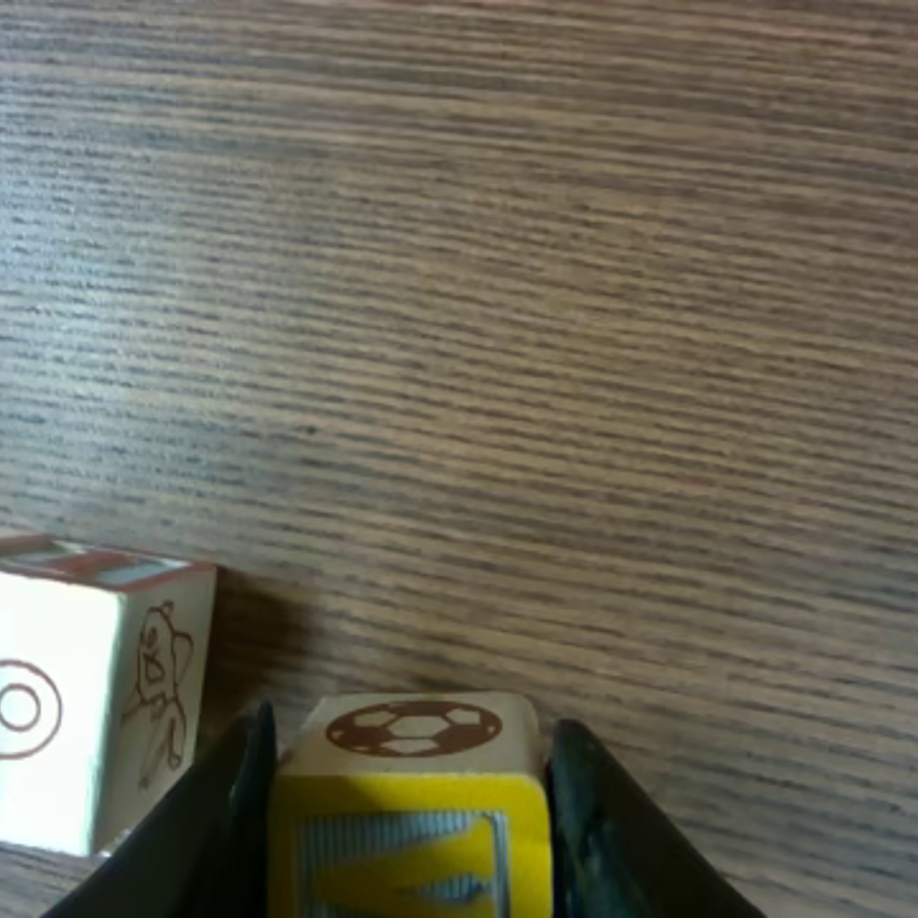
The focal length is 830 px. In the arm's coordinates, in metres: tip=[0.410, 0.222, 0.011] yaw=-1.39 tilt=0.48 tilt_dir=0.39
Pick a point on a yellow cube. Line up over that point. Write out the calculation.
Yellow cube: at (411, 812)
Going straight down, the gripper lands at: (411, 759)
Offset right in the image ≈ 0.002 m
Offset up in the image ≈ 0.001 m
Image right, in the arm's axes = (cos(yaw), sin(yaw)) = (cos(-1.39), sin(-1.39)) = (0.180, -0.984)
Image up, in the arm's axes = (-sin(yaw), cos(yaw)) = (0.984, 0.180)
Move = offset right * image right + offset up * image up = 0.002 * (0.180, -0.984) + 0.001 * (0.984, 0.180) = (0.001, -0.002) m
New position = tip + move = (0.410, 0.222) + (0.001, -0.002) = (0.411, 0.220) m
Distance to move = sqrt(0.001^2 + (-0.002)^2) = 0.002 m
Lined up to begin with (within 0.02 m)? 0.002 < 0.02, so yes
